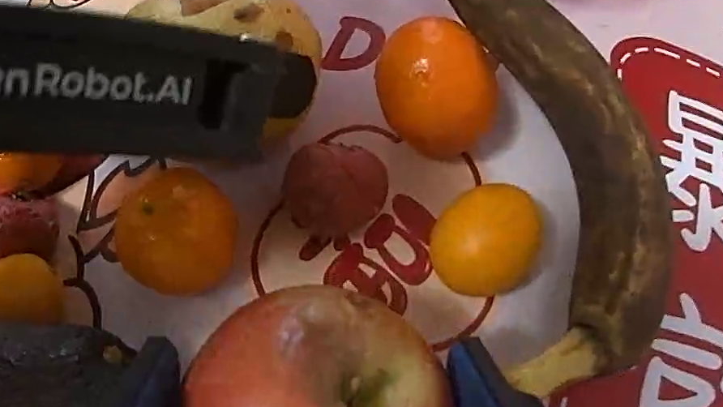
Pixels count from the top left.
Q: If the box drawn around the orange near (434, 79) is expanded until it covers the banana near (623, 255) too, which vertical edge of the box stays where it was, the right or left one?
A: left
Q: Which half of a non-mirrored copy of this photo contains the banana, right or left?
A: right
